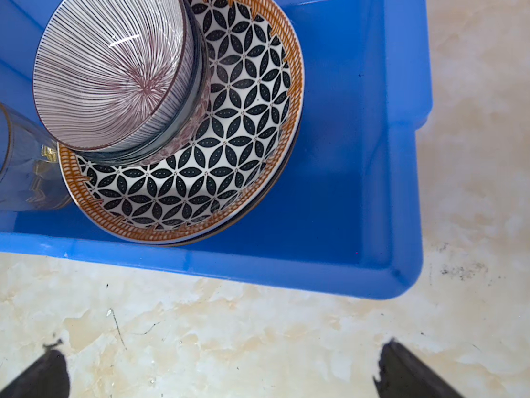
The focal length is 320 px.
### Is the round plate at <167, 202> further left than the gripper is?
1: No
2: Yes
2

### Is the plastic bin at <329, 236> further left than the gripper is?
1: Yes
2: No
2

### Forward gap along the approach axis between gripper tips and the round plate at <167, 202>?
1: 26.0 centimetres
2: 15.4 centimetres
2

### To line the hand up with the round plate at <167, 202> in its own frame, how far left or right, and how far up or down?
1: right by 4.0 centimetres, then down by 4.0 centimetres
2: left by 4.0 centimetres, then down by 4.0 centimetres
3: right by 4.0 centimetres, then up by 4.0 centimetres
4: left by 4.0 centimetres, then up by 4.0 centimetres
2

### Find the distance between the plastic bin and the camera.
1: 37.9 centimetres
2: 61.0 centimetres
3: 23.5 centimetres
3

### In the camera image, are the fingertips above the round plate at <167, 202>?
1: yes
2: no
2

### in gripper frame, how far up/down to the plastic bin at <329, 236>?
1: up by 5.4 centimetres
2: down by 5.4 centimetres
2

